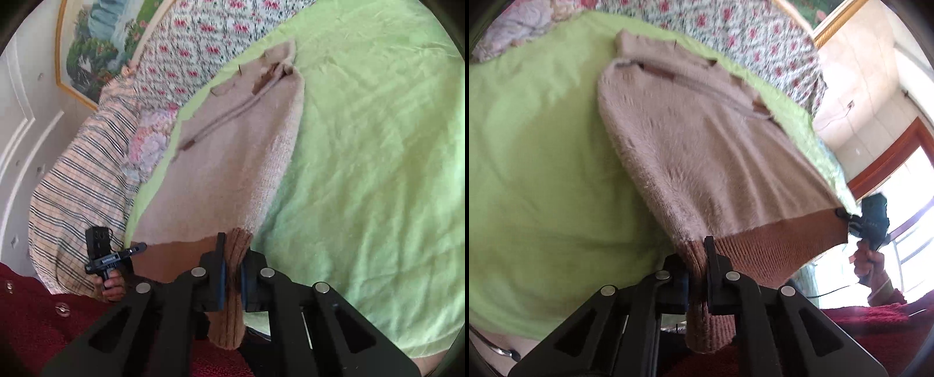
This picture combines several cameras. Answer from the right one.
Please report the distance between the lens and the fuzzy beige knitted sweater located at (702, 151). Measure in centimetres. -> 19.8 cm
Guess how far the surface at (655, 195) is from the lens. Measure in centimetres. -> 10.5 cm
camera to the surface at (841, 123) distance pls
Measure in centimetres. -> 127.4 cm
